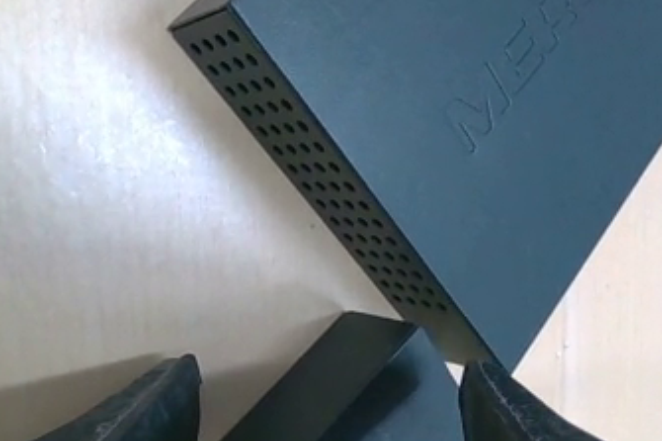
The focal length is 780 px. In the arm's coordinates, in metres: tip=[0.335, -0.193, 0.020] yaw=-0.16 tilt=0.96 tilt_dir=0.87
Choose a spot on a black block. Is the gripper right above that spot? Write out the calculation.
Black block: at (465, 44)
Spot straight below the gripper: (328, 376)
Error right in the picture ≈ 0.029 m
Error up in the picture ≈ 0.064 m
Picture right, in the arm's axes = (cos(yaw), sin(yaw)) = (cos(-0.16), sin(-0.16)) = (0.987, -0.159)
Picture up, in the arm's axes = (-sin(yaw), cos(yaw)) = (0.159, 0.987)
Move = error right × picture right + error up × picture up = 0.029 × (0.987, -0.159) + 0.064 × (0.159, 0.987) = (0.039, 0.059) m
New position = tip + move = (0.335, -0.193) + (0.039, 0.059) = (0.374, -0.134) m
Distance to move = √(0.039² + 0.059²) = 0.071 m
Lined up (within 0.02 m)? 0.071 ≥ 0.02, so no
